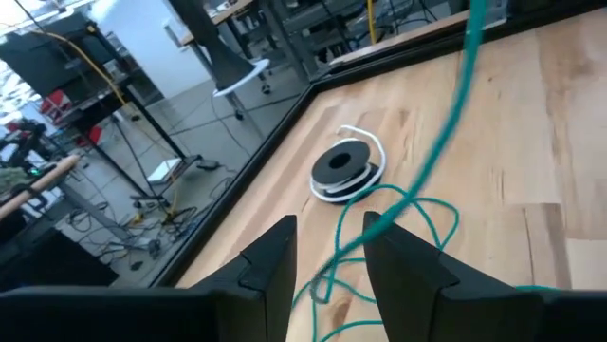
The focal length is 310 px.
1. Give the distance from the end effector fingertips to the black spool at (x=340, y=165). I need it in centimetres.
23.5
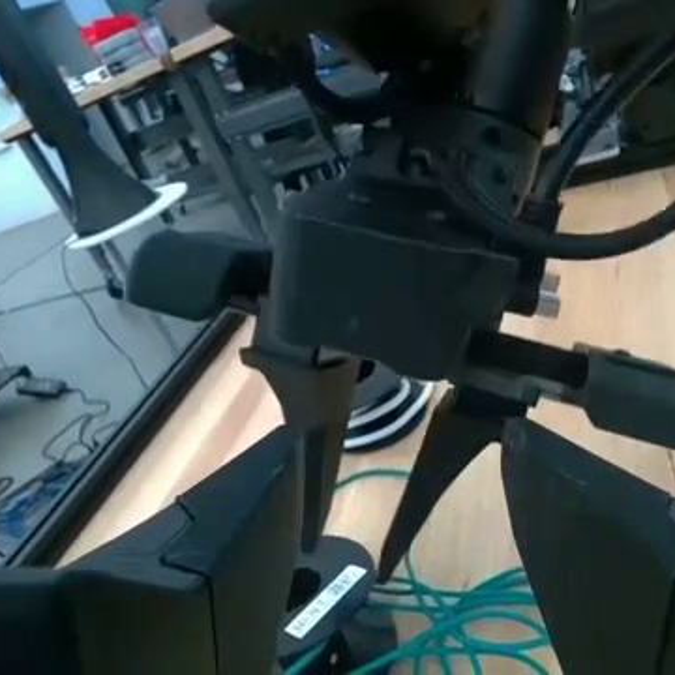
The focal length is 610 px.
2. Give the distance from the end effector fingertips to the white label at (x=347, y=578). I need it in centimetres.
13.9
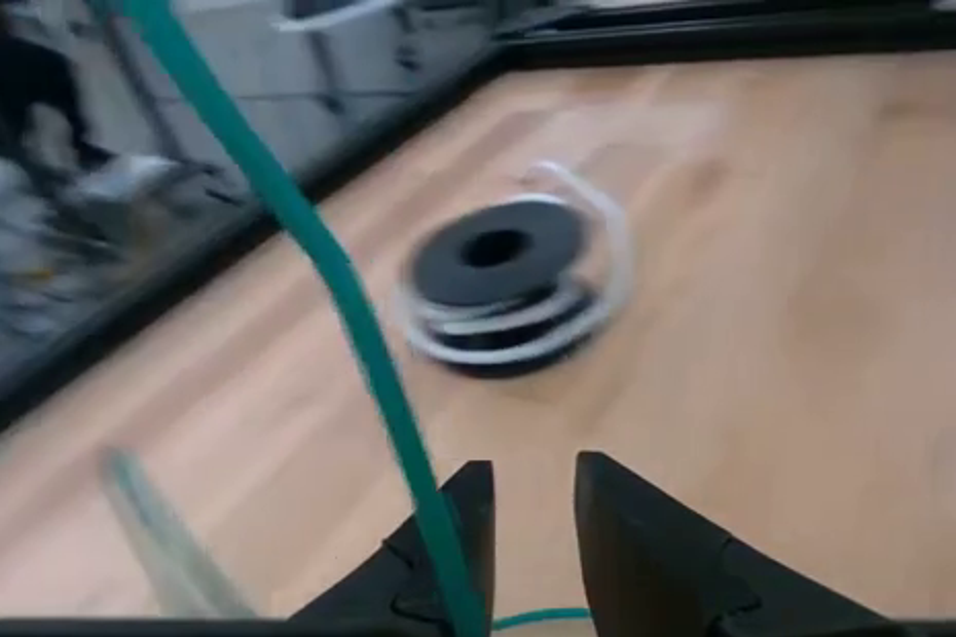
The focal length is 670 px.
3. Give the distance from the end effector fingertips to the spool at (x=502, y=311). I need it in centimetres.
12.6
